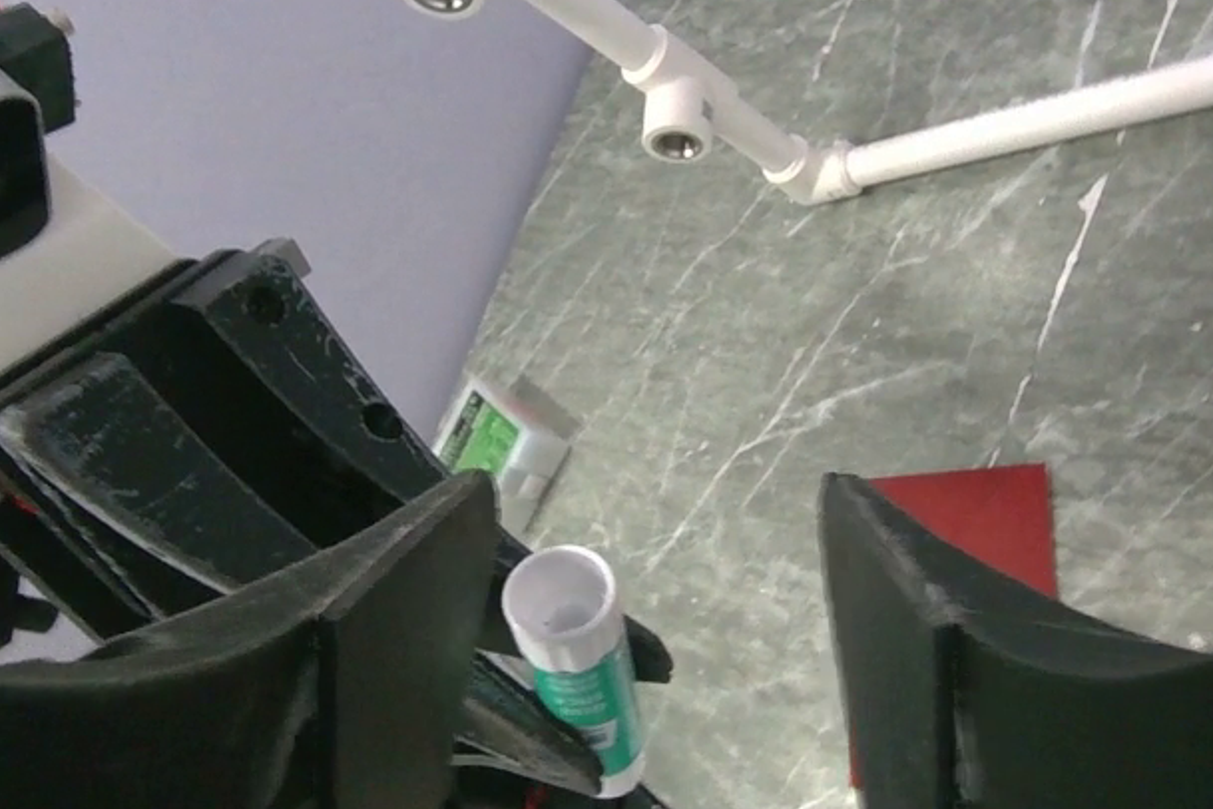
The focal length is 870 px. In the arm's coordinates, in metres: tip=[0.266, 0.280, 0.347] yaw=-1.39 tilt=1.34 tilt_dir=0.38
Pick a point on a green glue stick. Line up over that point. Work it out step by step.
Green glue stick: at (562, 612)
Spot straight below the gripper: (1174, 645)
Error right in the image ≈ -0.020 m
Error up in the image ≈ -0.019 m, after correcting for the viewing angle (in raw pixels, the point is above the landing spot)
Image right, in the arm's axes = (cos(yaw), sin(yaw)) = (cos(-1.39), sin(-1.39)) = (0.180, -0.984)
Image up, in the arm's axes = (-sin(yaw), cos(yaw)) = (0.984, 0.180)
Move = error right · image right + error up · image up = -0.020 · (0.180, -0.984) + (-0.019) · (0.984, 0.180) = (-0.022, 0.016) m
New position = tip + move = (0.266, 0.280) + (-0.022, 0.016) = (0.244, 0.296) m
Length of the move = √((-0.022)² + 0.016²) = 0.027 m
Lined up to begin with (within 0.02 m)? 0.027 ≥ 0.02, so no
